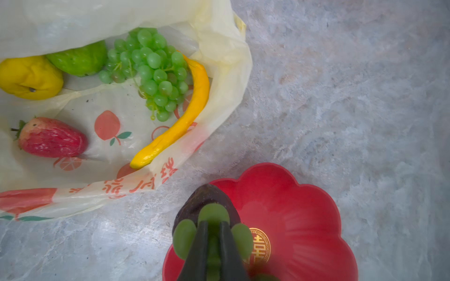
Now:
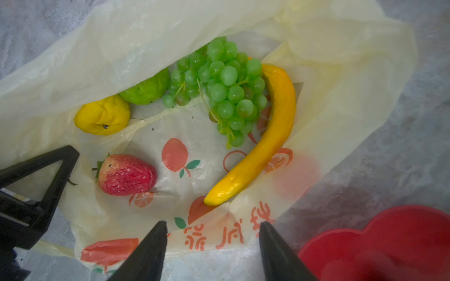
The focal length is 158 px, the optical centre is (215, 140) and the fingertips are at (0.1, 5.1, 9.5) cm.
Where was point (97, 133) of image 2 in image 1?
[22, 95]
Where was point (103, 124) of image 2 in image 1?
[29, 87]
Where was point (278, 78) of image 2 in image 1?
[197, 71]
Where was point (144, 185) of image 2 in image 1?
[71, 149]
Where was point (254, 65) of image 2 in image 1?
[177, 57]
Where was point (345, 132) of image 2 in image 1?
[222, 108]
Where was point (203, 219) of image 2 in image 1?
[126, 176]
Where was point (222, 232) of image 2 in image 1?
[138, 183]
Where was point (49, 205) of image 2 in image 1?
out of view
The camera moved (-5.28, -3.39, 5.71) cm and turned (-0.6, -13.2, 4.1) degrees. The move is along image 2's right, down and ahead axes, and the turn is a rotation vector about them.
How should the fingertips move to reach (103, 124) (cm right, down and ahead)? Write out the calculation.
In image 1: (29, 87)
Lens distortion: small, but non-square pixels can throw off triangulation
Estimated depth ≈ 20.3 cm
Right of the camera ≈ -14.4 cm
Down from the camera ≈ -1.9 cm
Offset = (right, down, depth) - fingertips = (-14.4, -1.9, 20.3) - (0.1, 5.1, 9.5) = (-14.5, -7.0, 10.8) cm
If I closed now, would that point be between the fingertips? no
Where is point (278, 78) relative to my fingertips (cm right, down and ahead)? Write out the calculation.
In image 1: (197, 71)
Lens distortion: small
With the camera's turn undone = (197, 71) rotated by (0.6, 13.2, -4.1) degrees = (229, 69)
Disparity in x = 229 - 278 = -49 px
Pixels from centre = 229 - 215 = 14 px
Depth = (focal length × move right - pixels from centre × move ahead) / disparity = (158 × (-5.28) - 14 × 5.71) / (-49) = (-834.24 - 79.94) / (-49) = -914.18 / (-49) = 18.7 cm
Right of the camera ≈ 7.6 cm
Down from the camera ≈ -6.9 cm
Offset = (right, down, depth) - fingertips = (7.6, -6.9, 18.7) - (0.1, 5.1, 9.5) = (7.5, -12.0, 9.2) cm
If I closed now, would that point be between the fingertips? no
